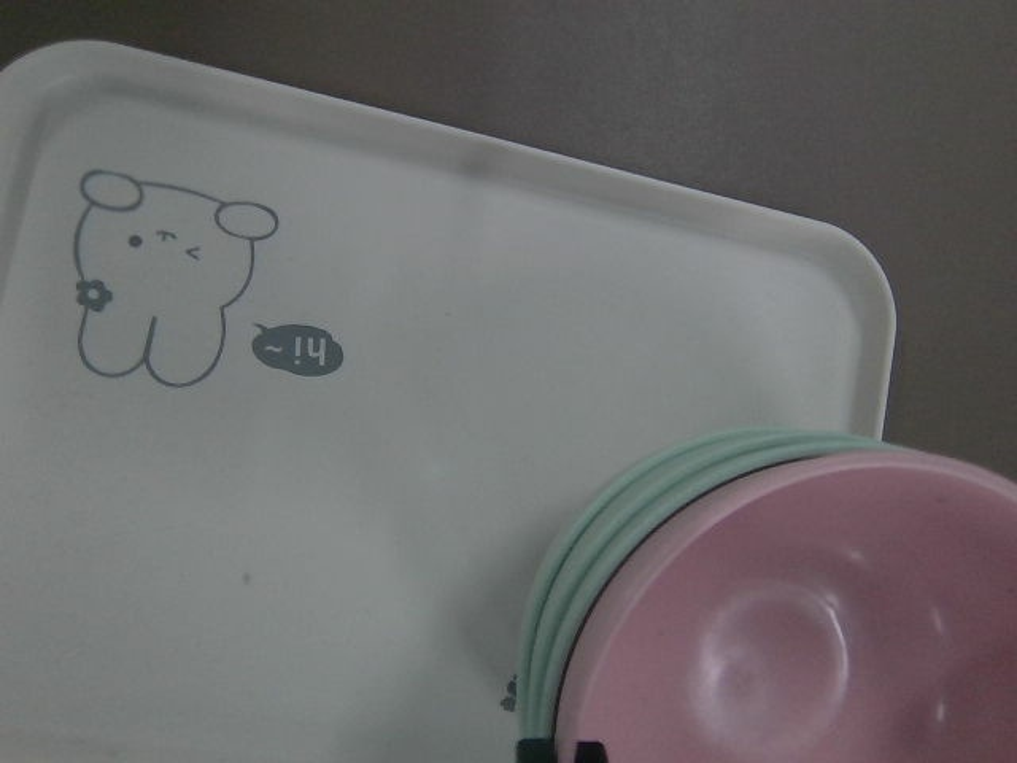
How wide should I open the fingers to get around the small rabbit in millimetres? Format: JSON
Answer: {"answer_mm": 48}
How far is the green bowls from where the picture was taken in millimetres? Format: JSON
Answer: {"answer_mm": 206}
